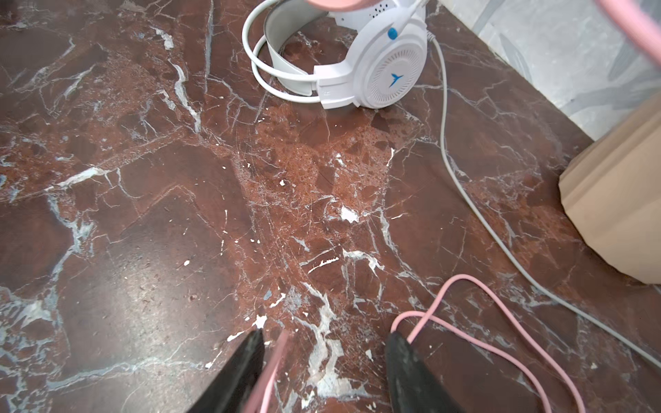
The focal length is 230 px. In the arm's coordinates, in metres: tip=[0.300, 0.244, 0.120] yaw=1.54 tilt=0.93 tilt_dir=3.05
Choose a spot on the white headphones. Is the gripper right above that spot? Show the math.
White headphones: at (377, 73)
Where the gripper would land: (309, 336)
Offset right in the image: about 0.066 m
Offset up in the image: about 0.229 m
Image right, in the arm's axes = (cos(yaw), sin(yaw)) = (cos(1.54), sin(1.54)) = (0.031, 1.000)
Image up, in the arm's axes = (-sin(yaw), cos(yaw)) = (-1.000, 0.031)
Move = offset right * image right + offset up * image up = 0.066 * (0.031, 1.000) + 0.229 * (-1.000, 0.031) = (-0.227, 0.073) m
New position = tip + move = (0.300, 0.244) + (-0.227, 0.073) = (0.073, 0.317) m
Distance to move = sqrt((-0.227)^2 + 0.073^2) = 0.238 m
Lined up (within 0.02 m)? 0.238 >= 0.02, so no
